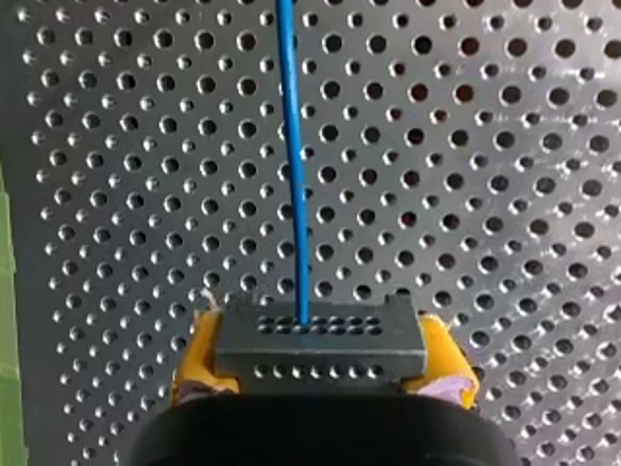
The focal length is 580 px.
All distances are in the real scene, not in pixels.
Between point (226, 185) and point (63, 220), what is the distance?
3.66 inches

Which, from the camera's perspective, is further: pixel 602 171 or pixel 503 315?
pixel 503 315

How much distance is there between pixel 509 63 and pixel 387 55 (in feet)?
0.175

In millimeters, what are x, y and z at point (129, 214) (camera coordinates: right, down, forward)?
(-95, -10, 307)

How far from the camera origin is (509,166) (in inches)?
10.65

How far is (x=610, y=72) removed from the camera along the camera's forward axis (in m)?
0.254

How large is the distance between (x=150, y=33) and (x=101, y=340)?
0.554ft

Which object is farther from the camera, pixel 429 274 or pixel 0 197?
pixel 0 197

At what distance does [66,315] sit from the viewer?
330mm

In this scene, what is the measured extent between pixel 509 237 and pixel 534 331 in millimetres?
50

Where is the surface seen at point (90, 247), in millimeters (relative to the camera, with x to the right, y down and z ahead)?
(-119, 8, 316)

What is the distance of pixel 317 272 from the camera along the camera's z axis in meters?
0.300

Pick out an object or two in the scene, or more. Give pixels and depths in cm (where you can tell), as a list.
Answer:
- perforated tabletop (526, 195): 27.3 cm
- blue cable (290, 146)
- connector (321, 340): 12.1 cm

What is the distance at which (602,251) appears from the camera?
27.8cm

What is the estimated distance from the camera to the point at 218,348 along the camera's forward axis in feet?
0.398

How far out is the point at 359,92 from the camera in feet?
0.893

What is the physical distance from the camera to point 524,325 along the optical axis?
29.0 cm
